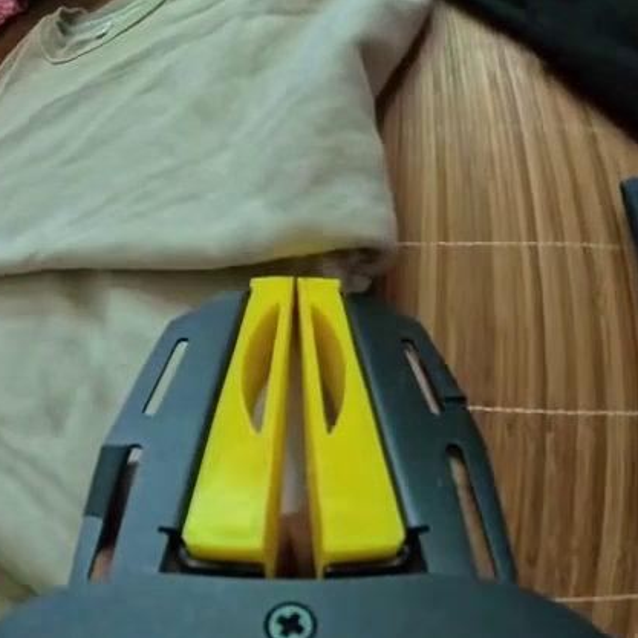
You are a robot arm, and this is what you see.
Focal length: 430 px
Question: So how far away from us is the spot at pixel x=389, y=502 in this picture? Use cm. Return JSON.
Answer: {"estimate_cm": 6.7}

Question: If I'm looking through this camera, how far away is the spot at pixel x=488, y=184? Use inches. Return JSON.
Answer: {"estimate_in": 6.1}

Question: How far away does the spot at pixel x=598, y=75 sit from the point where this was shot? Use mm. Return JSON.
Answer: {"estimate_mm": 147}

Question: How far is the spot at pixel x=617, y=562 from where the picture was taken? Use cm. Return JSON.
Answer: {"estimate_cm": 10.0}

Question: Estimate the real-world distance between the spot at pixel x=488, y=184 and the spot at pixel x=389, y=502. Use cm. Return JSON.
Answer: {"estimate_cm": 13.4}

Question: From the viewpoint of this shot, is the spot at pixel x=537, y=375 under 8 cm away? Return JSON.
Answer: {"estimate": false}

